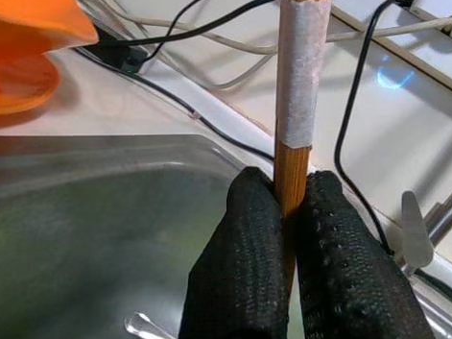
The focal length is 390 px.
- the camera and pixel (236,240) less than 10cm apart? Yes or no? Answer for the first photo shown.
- yes
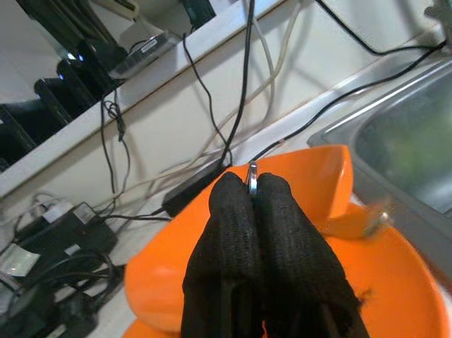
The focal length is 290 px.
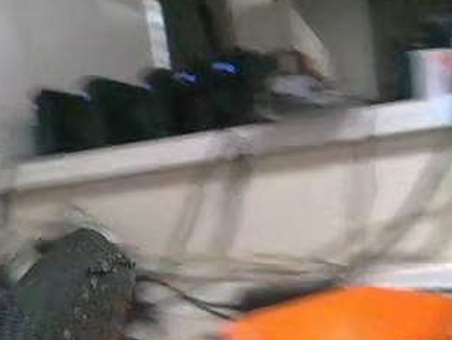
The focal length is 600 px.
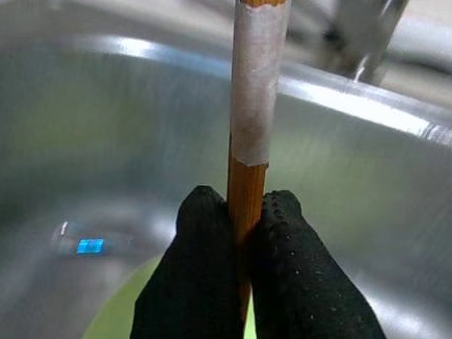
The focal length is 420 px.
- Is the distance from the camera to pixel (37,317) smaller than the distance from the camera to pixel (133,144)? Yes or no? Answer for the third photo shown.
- yes
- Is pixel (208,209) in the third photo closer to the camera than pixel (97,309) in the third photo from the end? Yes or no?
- no
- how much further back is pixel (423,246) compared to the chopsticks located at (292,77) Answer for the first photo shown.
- roughly 27.0cm
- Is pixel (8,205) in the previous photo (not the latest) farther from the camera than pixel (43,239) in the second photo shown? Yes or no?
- yes
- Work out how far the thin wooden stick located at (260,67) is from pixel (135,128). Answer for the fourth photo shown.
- roughly 25.6cm
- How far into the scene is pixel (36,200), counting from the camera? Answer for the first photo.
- roughly 20.7cm
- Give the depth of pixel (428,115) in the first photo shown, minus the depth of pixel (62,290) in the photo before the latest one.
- 34.2cm
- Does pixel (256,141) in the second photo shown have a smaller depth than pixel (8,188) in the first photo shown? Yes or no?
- no
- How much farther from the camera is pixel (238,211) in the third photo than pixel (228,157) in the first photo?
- 38.6cm
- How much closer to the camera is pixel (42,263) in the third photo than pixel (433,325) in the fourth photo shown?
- 25.9cm
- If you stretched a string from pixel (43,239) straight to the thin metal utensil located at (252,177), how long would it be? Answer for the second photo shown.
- roughly 53.0cm
